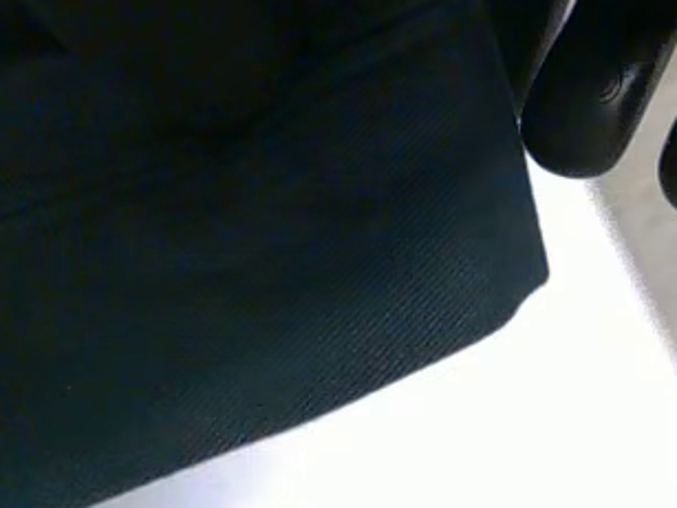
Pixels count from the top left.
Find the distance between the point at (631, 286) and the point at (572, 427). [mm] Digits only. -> 198
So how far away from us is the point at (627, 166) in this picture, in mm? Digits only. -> 688
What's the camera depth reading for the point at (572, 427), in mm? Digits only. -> 529
